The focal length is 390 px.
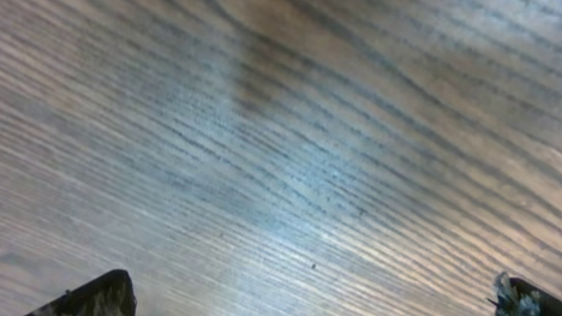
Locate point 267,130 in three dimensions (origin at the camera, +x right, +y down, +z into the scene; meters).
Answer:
(-0.004, -0.009, 0.123)

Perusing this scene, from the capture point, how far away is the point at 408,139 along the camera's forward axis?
0.114 m

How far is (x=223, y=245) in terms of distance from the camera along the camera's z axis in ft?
0.518

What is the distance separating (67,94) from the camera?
0.130 m

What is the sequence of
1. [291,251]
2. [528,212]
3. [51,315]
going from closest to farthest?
1. [51,315]
2. [528,212]
3. [291,251]

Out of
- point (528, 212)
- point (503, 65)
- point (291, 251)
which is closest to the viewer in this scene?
point (503, 65)

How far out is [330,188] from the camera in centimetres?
13.1

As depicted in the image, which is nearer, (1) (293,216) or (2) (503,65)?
(2) (503,65)

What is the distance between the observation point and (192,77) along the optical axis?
118 millimetres

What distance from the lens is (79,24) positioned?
11.6 centimetres

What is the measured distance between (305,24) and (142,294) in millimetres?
150

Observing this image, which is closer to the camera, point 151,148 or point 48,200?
point 151,148

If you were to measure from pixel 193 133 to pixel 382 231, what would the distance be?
73 millimetres

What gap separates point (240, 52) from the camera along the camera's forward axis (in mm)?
110

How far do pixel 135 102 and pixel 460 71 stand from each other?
0.097m

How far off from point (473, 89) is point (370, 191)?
4.6 cm

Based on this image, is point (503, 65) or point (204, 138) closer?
point (503, 65)

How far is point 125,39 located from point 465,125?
0.329 feet

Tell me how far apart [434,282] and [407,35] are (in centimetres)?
9.8

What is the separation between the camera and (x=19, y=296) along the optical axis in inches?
8.27

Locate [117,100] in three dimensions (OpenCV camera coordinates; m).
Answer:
(-0.051, -0.018, 0.128)

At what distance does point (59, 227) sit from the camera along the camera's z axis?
0.172 meters

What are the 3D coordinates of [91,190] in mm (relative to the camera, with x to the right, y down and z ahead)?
(-71, 12, 154)
